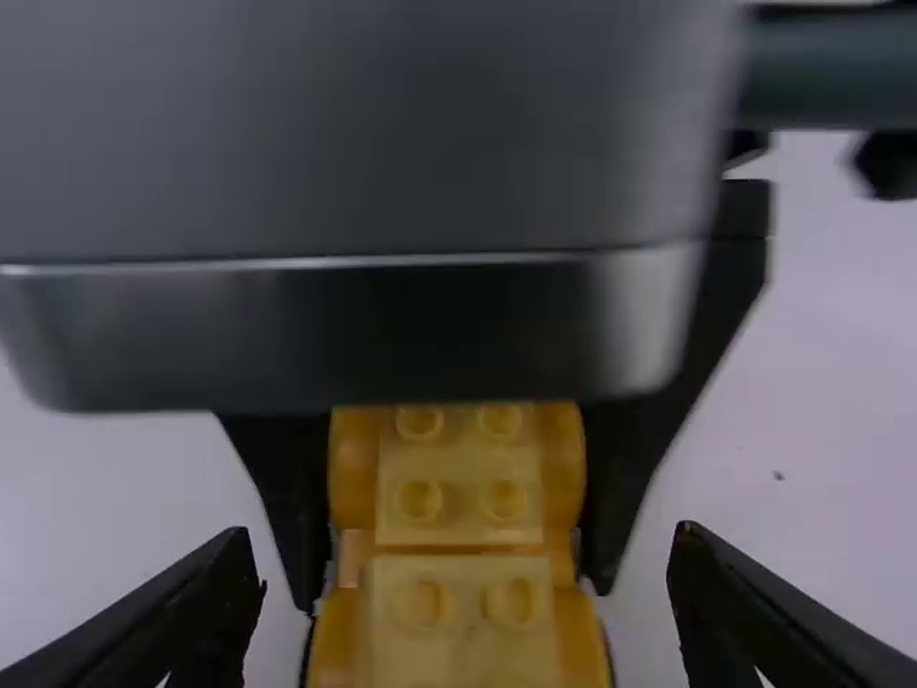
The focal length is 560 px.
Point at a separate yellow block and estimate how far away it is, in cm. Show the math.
Location: (450, 622)
Endpoints: (357, 622), (555, 622)
Size in the image = 555 − 357 = 198 px
Real size ≈ 3.5 cm
Distance = focal length × real size ÷ size in the image = 560 × 3.5 ÷ 198 = 9.9 cm
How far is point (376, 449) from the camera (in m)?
0.112
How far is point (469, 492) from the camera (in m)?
0.108
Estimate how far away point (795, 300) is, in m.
0.179
